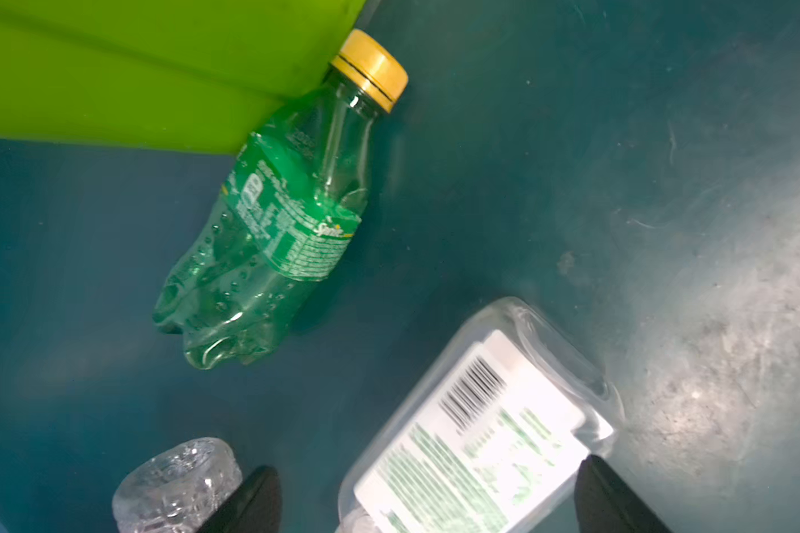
Suppose a camera move to centre the green bottle located at (271, 242) is too small. Which side of centre will the green bottle located at (271, 242) still be on, left or right?
left
For someone behind the camera facing the same way, is the green bottle located at (271, 242) on their left-hand side?
yes
